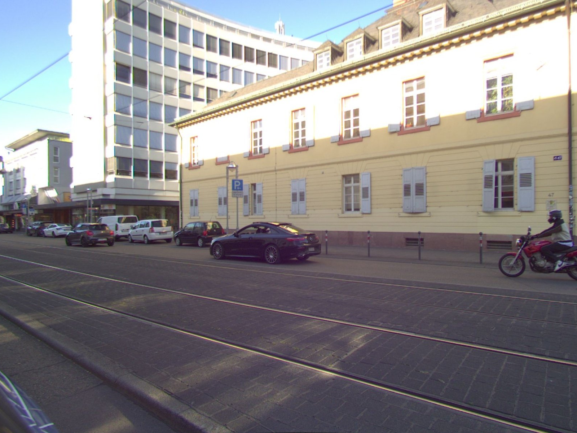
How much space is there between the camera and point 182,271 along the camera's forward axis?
1033cm

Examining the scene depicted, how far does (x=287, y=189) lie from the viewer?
2152 centimetres

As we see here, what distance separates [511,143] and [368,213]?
22.2 feet

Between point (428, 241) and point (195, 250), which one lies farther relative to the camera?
point (195, 250)

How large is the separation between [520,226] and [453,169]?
11.1ft

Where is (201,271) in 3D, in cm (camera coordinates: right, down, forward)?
(-248, 152, 1039)

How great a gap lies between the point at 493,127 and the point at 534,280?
8.08 meters

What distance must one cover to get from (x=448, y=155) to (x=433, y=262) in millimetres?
5575

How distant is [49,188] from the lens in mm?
52271

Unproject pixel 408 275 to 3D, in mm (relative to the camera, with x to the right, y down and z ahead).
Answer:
(3153, 1499, 9286)

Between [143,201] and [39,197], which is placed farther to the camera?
[39,197]

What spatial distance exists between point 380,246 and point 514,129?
7.42m

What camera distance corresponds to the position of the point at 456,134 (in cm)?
1508

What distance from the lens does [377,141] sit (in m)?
17.5

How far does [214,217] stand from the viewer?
1037 inches

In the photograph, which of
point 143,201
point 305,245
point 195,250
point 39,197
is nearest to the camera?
point 305,245

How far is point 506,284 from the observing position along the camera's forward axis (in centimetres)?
768

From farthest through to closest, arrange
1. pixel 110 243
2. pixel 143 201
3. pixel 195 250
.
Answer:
pixel 143 201 > pixel 110 243 > pixel 195 250

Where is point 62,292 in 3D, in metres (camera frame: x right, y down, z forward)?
(-4.64, 1.51, 7.61)

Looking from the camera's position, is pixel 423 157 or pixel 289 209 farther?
pixel 289 209

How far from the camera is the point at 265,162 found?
2278 cm

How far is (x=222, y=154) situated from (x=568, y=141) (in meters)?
19.8

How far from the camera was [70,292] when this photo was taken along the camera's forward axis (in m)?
7.57
